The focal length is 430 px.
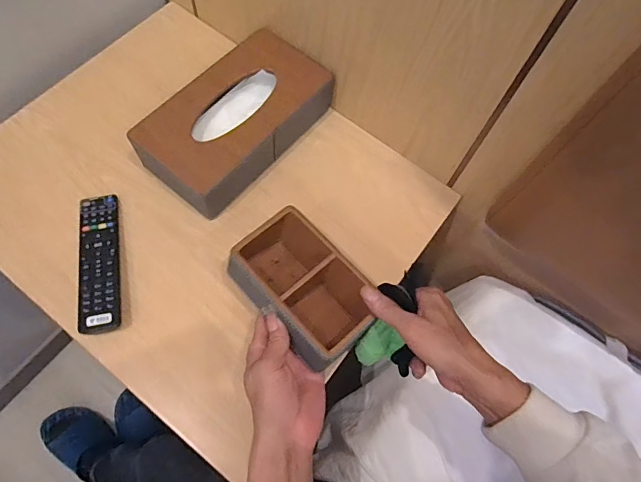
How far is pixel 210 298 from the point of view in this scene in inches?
20.18

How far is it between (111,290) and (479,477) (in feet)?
1.636

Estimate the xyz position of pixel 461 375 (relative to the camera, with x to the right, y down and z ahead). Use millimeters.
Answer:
(127, 121, 385)

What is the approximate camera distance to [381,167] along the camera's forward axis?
0.604 meters

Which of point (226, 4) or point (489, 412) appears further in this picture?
point (226, 4)

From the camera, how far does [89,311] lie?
47.8 centimetres

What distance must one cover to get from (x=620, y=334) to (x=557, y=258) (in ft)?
0.670

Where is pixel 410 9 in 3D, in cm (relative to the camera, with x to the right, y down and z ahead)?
(9.4, -24.0, 44.4)

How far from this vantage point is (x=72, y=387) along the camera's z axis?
1119mm

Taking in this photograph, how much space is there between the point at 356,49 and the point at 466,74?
0.147 metres

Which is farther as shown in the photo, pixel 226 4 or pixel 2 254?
pixel 226 4

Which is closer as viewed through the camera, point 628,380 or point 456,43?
point 456,43

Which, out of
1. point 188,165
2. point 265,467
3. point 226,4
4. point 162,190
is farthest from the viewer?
point 226,4

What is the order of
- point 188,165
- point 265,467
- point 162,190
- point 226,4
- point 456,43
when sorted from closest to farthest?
1. point 265,467
2. point 456,43
3. point 188,165
4. point 162,190
5. point 226,4

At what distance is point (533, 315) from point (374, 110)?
1.164ft

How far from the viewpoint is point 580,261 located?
480mm

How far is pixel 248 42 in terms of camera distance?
23.58 inches

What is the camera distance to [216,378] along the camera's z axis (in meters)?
0.483

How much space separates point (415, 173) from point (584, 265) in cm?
23.9

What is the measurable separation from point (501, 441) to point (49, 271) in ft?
1.721

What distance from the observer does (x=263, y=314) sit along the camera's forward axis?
459mm

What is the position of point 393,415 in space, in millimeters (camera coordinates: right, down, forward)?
(98, 235, 574)

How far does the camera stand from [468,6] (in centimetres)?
40.0
